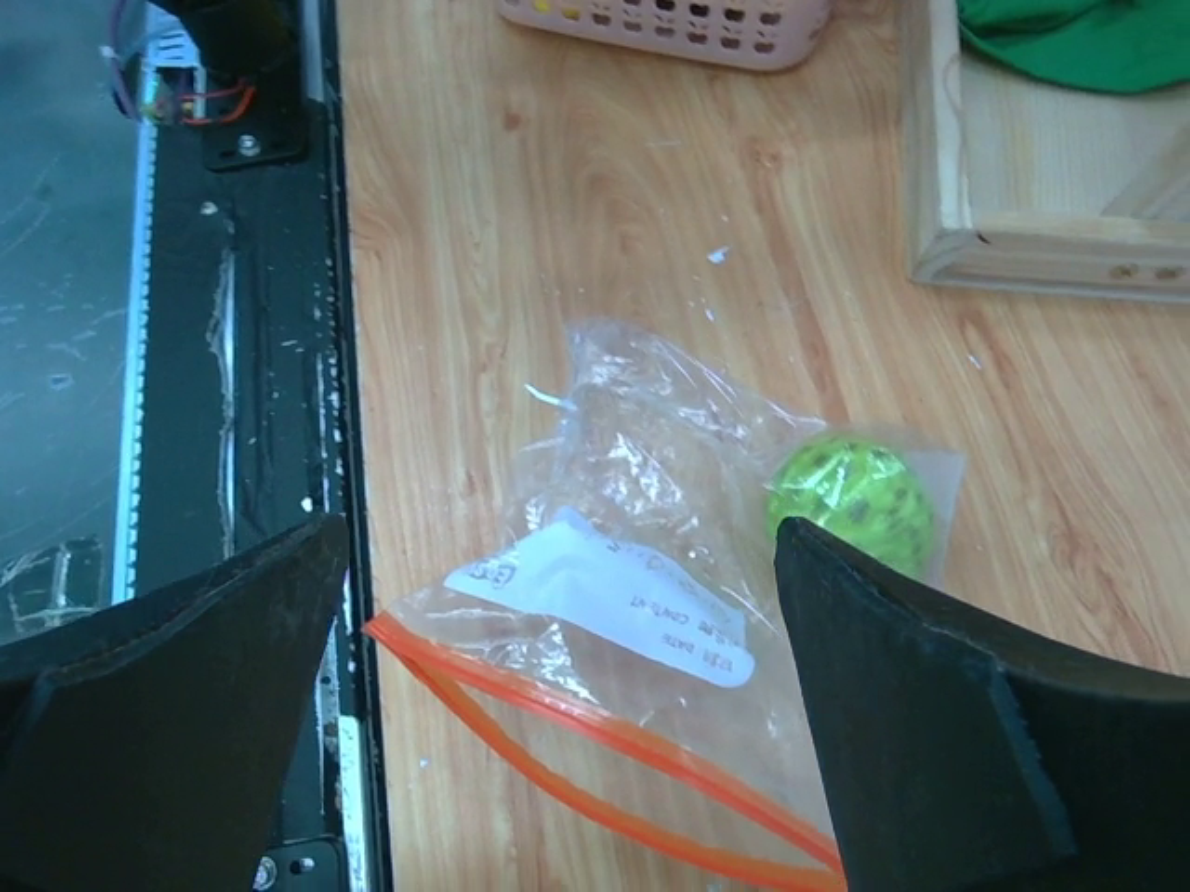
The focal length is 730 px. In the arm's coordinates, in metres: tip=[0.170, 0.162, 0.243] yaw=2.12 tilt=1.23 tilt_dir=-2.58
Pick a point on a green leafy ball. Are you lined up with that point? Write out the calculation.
Green leafy ball: pixel (848, 484)
Where the gripper would land, going straight down: (584, 624)
Offset right in the picture ≈ 0.113 m
Offset up in the picture ≈ 0.061 m
Picture right, in the arm's axes = (cos(yaw), sin(yaw)) = (cos(2.12), sin(2.12)) = (-0.522, 0.853)
Picture up, in the arm's axes = (-sin(yaw), cos(yaw)) = (-0.853, -0.522)
Move = offset right * picture right + offset up * picture up = 0.113 * (-0.522, 0.853) + 0.061 * (-0.853, -0.522) = (-0.111, 0.065) m
Goal = tip + move = (0.170, 0.162) + (-0.111, 0.065) = (0.059, 0.227) m
Distance to move = sqrt((-0.111)^2 + 0.065^2) = 0.129 m
Lined up (within 0.02 m)? 0.129 >= 0.02, so no
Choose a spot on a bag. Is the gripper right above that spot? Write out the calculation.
Bag: pixel (614, 651)
Where the gripper would land, going straight down: (584, 624)
Offset right in the picture ≈ 0.012 m
Offset up in the picture ≈ -0.010 m
Picture right, in the arm's axes = (cos(yaw), sin(yaw)) = (cos(2.12), sin(2.12)) = (-0.522, 0.853)
Picture up, in the arm's axes = (-sin(yaw), cos(yaw)) = (-0.853, -0.522)
Move = offset right * picture right + offset up * picture up = 0.012 * (-0.522, 0.853) + (-0.010) * (-0.853, -0.522) = (0.002, 0.015) m
Goal = tip + move = (0.170, 0.162) + (0.002, 0.015) = (0.172, 0.177) m
Distance to move = sqrt(0.002^2 + 0.015^2) = 0.015 m
Lined up (within 0.02 m)? 0.015 < 0.02, so yes
